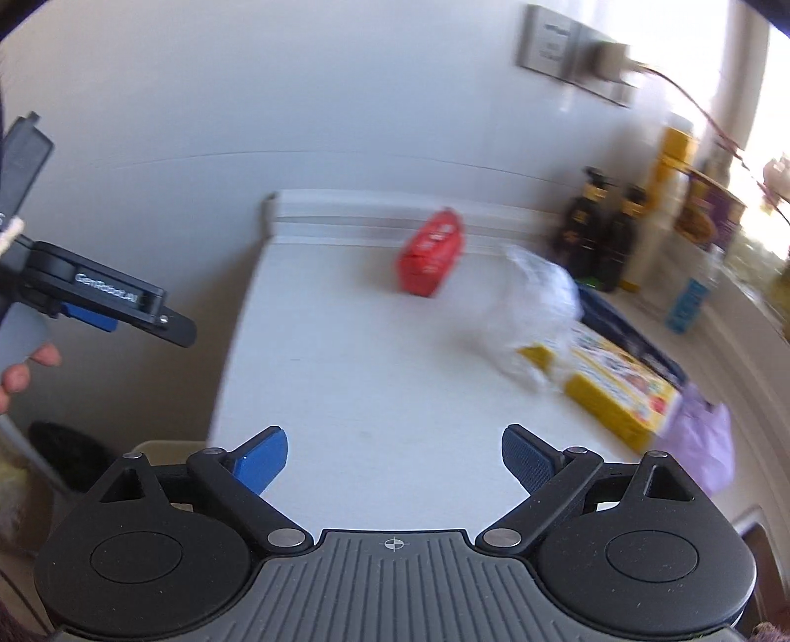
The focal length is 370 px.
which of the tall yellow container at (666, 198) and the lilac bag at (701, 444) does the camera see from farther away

the tall yellow container

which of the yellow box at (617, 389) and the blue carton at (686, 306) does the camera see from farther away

the blue carton

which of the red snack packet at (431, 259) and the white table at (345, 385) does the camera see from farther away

the red snack packet

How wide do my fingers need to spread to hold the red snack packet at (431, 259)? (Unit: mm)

61 millimetres

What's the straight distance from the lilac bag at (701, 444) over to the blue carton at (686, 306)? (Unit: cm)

22.9 centimetres

